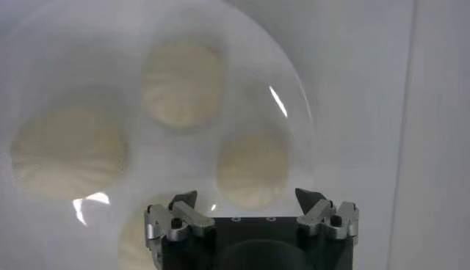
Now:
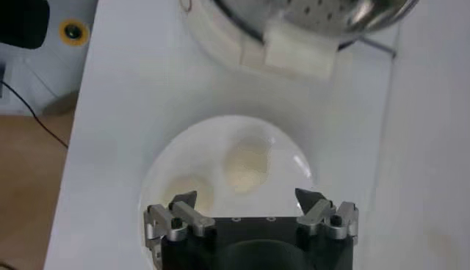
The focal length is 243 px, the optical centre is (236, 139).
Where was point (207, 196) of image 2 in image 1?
[117, 142]
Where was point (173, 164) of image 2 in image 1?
[27, 82]
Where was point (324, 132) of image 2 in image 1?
[321, 25]
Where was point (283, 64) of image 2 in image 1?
out of view
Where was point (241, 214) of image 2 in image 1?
[189, 170]
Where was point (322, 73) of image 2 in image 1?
out of view
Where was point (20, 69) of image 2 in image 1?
out of view
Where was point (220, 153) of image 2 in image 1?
[132, 62]
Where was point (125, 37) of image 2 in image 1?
out of view
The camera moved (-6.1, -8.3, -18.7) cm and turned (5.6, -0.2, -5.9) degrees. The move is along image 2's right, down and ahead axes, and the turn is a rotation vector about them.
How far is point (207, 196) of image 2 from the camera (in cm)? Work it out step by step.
Match in image 1: (117, 142)
Lens distortion: small
Corrected for the turn = (117, 142) rotated by (-5.6, 0.2, 5.9) degrees = (117, 154)
Disparity in x = 117 - 207 = -90 px
Pixels from centre = 117 - 236 = -119 px
Depth = (focal length * move right - pixels from centre * move ahead) / disparity = (243 * (-6.1) - (-119) * (-18.7)) / (-90) = (-1482.3 - 2225.3) / (-90) = -3707.6 / (-90) = 41.2 cm
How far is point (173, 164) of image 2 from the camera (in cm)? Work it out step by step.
Match in image 1: (27, 82)
Lens distortion: small
Corrected for the turn = (27, 82) rotated by (-5.6, 0.2, 5.9) degrees = (39, 86)
Disparity in x = 39 - 173 = -134 px
Pixels from centre = 39 - 236 = -197 px
Depth = (focal length * move right - pixels from centre * move ahead) / disparity = (243 * (-6.1) - (-197) * (-18.7)) / (-134) = (-1482.3 - 3683.9) / (-134) = -5166.2 / (-134) = 38.6 cm
